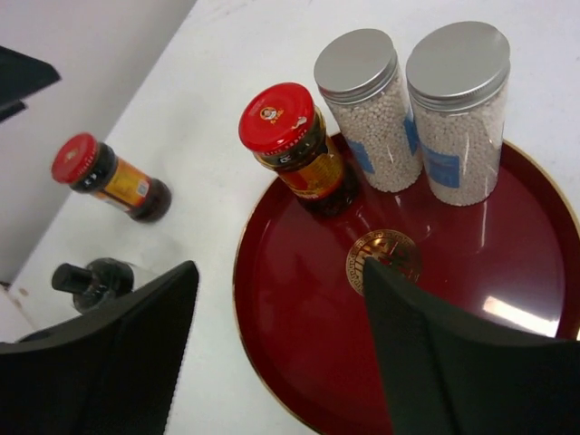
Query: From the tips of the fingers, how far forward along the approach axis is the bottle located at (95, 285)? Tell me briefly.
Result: Approx. 8.5cm.
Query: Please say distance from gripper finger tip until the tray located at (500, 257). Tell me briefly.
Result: Something like 23.1cm.
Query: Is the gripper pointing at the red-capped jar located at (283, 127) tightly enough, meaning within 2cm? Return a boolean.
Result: False
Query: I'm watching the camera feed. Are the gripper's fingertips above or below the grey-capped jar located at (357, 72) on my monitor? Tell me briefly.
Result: The gripper's fingertips appear below the grey-capped jar located at (357, 72) in the image.
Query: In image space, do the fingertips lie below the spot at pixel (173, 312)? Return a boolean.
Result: False.
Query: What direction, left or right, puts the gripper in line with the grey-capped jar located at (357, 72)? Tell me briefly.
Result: Pretty sure it's right.
